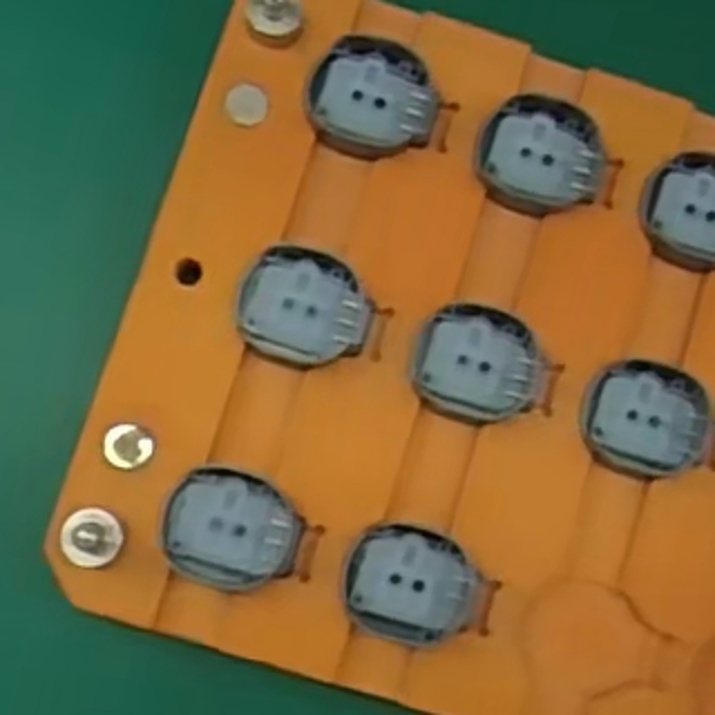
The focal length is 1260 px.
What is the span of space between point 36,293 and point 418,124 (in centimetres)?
9.6

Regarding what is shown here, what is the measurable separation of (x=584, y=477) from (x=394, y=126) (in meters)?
0.090

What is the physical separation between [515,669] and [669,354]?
3.14 inches

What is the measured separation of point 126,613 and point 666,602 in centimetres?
11.8

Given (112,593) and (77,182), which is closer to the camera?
(112,593)

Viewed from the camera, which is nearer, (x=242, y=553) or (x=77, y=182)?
(x=242, y=553)

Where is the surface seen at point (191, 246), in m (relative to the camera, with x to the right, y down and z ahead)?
(-0.036, -0.024, 0.280)

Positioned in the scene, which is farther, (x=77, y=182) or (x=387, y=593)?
(x=77, y=182)

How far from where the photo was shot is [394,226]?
0.284 meters

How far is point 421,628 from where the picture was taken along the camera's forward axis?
0.270m

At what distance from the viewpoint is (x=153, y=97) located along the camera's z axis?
30.7 centimetres

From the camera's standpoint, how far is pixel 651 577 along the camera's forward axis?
276 millimetres

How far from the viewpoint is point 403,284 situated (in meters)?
0.282

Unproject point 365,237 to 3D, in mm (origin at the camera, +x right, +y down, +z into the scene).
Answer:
(2, -27, 283)

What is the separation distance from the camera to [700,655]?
0.901ft

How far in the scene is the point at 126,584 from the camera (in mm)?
268

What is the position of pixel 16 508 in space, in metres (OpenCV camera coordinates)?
(-0.077, 0.034, 0.288)

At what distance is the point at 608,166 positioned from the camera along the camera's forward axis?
11.38 inches

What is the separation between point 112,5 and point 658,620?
0.636 feet

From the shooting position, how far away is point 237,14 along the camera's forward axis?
0.286 meters
